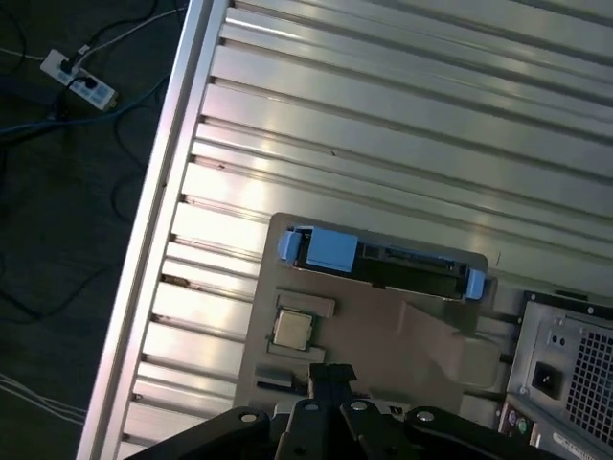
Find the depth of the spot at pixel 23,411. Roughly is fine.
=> ~1192 mm
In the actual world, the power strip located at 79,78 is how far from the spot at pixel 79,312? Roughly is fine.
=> ~733 mm
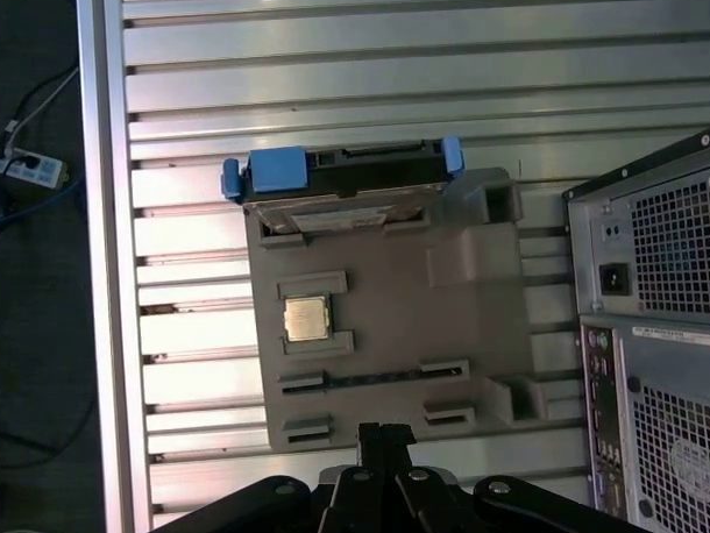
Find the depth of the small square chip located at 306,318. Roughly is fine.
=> ~355 mm
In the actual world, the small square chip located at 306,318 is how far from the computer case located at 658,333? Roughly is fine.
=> ~234 mm
